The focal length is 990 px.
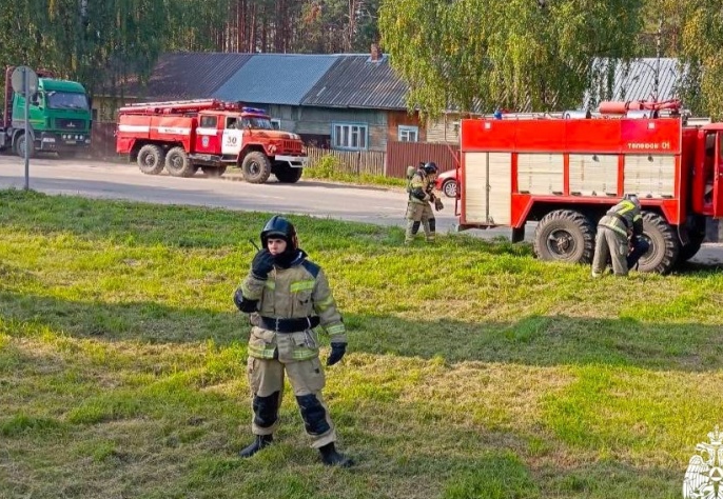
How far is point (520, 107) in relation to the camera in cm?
2662

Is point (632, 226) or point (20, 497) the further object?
point (632, 226)

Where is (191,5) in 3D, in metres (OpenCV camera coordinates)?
(-8.80, -12.61, 51.10)

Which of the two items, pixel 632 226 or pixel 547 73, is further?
pixel 547 73

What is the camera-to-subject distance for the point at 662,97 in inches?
1273

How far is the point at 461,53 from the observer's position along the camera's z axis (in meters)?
27.6

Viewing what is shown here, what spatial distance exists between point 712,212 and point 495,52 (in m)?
13.4

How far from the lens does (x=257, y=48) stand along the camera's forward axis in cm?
6153

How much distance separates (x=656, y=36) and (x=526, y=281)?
24.3m

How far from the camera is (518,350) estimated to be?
9474mm

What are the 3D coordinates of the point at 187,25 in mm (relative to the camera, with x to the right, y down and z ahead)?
(-9271, -11902, 52528)

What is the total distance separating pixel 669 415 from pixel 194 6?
47.9 m

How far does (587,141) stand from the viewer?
1438 cm

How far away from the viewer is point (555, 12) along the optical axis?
25.6 meters

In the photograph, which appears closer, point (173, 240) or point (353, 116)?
point (173, 240)

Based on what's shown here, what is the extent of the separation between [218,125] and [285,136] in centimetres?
215

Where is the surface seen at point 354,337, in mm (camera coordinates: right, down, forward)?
(-69, 886, 9948)

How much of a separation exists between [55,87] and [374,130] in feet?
39.9

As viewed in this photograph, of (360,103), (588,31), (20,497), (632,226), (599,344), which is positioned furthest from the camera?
(360,103)

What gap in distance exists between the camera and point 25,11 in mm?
41709

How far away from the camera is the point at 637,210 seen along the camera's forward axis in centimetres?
1316

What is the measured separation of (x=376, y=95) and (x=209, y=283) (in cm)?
2741

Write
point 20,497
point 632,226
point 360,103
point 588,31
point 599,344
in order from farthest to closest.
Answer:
point 360,103 > point 588,31 > point 632,226 > point 599,344 > point 20,497
